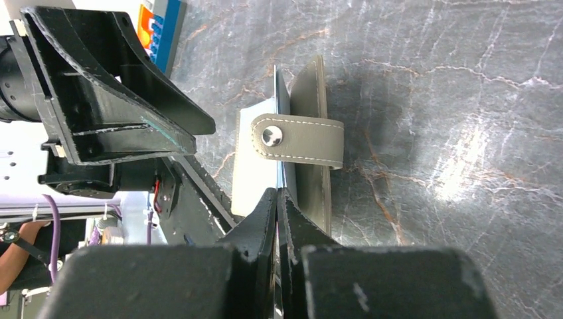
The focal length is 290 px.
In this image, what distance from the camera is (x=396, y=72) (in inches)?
6.26

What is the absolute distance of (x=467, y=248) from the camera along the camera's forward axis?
0.412ft

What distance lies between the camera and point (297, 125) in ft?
0.47

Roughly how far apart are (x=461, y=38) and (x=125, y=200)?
783 millimetres

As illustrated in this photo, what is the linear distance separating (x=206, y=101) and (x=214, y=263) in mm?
354

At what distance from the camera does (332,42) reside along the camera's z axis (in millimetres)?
198

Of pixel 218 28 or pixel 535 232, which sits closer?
pixel 535 232

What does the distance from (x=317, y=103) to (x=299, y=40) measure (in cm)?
9.0

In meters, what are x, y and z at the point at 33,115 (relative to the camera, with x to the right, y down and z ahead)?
(-0.184, -0.033, 0.212)

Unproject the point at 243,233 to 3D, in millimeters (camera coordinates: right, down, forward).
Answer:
(-11, 22, 86)

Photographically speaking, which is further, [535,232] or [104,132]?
[104,132]

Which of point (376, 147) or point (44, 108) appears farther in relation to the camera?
point (44, 108)

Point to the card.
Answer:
[283, 98]

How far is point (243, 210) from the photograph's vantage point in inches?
9.66

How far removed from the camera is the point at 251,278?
0.05 metres

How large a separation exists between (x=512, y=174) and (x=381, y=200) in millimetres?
62

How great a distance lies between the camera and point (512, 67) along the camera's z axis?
11.7 cm

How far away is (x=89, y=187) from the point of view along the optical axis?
1.282 ft
